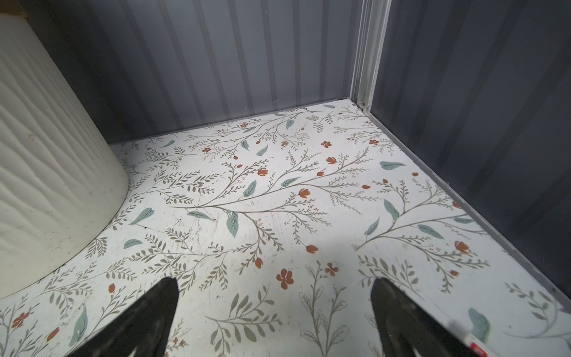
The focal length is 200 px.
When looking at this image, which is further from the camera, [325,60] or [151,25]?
[325,60]

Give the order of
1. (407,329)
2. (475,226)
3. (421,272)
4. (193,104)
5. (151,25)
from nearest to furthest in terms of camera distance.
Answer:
(407,329) < (421,272) < (475,226) < (151,25) < (193,104)

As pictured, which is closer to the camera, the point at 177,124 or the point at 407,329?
the point at 407,329

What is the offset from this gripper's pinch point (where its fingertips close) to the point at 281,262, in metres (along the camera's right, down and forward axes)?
(0.007, 0.035, 0.112)

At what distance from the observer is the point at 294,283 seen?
191mm

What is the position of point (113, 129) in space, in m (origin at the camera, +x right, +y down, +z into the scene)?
(-0.363, -0.093, 0.449)

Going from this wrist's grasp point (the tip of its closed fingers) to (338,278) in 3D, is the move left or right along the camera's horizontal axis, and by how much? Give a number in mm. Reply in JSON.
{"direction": "right", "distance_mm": 61}

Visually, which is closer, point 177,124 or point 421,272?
point 421,272

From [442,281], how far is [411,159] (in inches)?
6.39

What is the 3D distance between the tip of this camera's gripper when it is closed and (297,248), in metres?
0.12

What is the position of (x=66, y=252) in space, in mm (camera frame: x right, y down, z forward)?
(-241, 85, 230)

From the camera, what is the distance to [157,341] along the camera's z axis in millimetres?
81

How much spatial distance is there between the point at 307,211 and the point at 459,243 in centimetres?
15.3

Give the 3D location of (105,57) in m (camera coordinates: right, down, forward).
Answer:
(-0.310, -0.199, 0.364)

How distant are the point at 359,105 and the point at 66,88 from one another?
50.1 centimetres

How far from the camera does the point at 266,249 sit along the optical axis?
218mm

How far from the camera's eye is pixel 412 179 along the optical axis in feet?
0.86

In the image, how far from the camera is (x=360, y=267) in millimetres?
193

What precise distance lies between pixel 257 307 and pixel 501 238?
0.30m

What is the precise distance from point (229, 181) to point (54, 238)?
0.646 feet

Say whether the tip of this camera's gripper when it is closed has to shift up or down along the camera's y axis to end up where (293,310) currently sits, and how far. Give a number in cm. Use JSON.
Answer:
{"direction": "down", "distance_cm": 6.2}

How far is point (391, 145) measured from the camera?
0.31 meters

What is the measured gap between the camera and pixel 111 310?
19.2 cm

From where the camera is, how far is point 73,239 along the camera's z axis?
23.3cm

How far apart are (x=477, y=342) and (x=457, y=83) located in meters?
0.27

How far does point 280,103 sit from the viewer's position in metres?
0.47

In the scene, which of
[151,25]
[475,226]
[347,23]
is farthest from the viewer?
[347,23]
